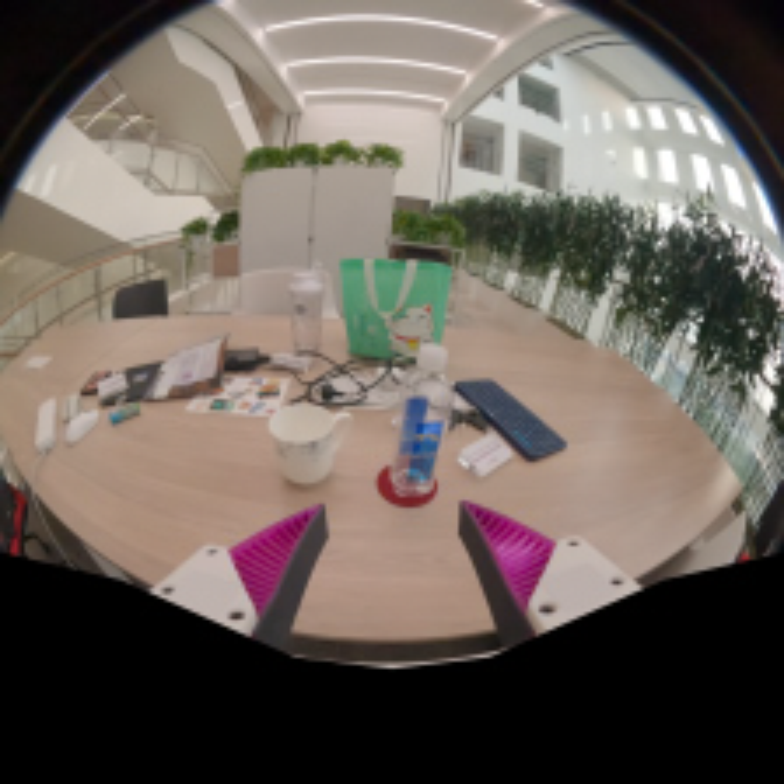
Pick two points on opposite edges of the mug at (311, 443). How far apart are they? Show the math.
True size ≈ 10.6 cm
Opposite edges: (311, 404), (311, 481)
Size in pixels = 481 − 404 = 77 px
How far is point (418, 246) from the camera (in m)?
2.80
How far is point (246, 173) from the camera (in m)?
2.24
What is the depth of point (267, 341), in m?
0.86
